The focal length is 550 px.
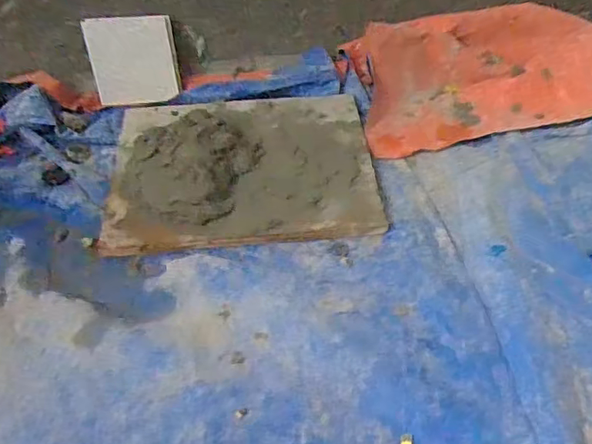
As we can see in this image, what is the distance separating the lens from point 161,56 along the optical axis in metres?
1.096

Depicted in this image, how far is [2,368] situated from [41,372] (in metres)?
0.056

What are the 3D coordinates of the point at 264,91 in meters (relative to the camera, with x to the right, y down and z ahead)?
(-0.059, -0.250, 1.066)

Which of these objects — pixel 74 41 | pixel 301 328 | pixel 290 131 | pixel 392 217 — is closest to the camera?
pixel 301 328

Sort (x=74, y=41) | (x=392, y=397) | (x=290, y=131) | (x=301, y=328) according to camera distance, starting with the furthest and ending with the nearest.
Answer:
(x=74, y=41)
(x=290, y=131)
(x=301, y=328)
(x=392, y=397)

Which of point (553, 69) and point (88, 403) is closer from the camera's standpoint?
point (88, 403)

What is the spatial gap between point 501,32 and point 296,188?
1.744 ft

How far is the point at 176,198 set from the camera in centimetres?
85.4

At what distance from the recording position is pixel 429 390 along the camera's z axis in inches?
25.54

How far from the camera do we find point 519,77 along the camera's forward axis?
1.003m

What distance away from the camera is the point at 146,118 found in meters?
1.021

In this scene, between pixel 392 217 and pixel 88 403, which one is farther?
pixel 392 217

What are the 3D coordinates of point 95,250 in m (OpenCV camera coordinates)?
(-0.291, 0.042, 0.823)

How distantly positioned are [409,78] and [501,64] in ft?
0.592

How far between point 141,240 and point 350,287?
314 millimetres

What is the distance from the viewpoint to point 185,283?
2.513ft

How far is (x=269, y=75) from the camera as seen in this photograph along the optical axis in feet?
3.493

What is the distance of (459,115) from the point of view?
1.008 meters

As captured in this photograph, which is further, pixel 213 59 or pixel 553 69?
pixel 213 59

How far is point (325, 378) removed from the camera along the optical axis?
0.670 meters

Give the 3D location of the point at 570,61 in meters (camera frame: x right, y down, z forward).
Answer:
(0.515, -0.301, 1.000)

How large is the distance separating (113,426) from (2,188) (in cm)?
53.7

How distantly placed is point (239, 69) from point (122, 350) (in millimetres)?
653
